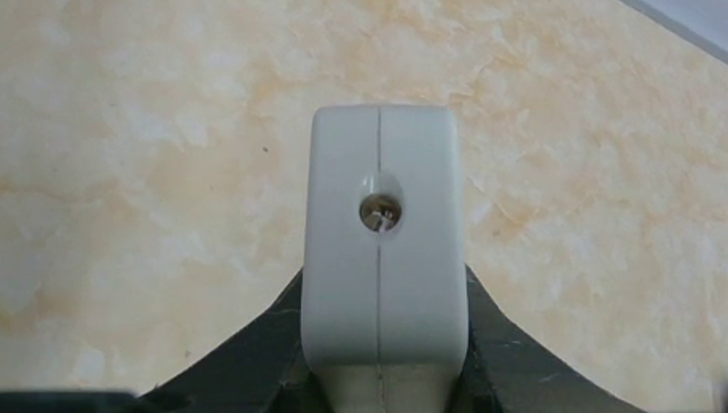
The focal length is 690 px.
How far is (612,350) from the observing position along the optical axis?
1.682 ft

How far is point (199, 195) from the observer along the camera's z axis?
0.37m

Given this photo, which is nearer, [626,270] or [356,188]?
[356,188]

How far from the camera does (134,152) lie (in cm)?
35.5

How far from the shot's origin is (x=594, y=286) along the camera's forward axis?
520 mm

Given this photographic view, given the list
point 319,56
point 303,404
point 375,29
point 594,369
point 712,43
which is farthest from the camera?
point 712,43

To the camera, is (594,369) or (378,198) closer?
(378,198)

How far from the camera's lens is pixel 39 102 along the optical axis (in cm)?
33.6

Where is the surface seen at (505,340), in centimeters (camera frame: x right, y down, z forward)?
(2.0, 1.9, 9.7)

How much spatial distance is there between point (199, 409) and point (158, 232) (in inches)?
11.52

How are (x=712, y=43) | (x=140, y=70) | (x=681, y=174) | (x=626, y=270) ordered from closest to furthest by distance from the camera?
1. (x=140, y=70)
2. (x=626, y=270)
3. (x=681, y=174)
4. (x=712, y=43)

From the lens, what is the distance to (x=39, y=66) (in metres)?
0.34

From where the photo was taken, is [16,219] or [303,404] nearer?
[303,404]

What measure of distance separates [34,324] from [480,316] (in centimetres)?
26.6

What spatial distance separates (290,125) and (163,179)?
85 millimetres

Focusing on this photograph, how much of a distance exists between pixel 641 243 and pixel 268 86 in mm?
343

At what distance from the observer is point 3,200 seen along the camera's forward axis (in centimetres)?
31.8

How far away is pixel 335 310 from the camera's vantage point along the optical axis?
3.37 inches

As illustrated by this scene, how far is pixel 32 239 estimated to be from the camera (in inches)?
12.61

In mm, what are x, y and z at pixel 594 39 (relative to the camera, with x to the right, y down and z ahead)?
(206, -149, 601)

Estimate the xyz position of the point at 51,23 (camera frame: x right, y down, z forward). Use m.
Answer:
(-0.157, -0.093, 0.348)

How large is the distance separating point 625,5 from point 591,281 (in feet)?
0.94

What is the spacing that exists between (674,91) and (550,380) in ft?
2.12
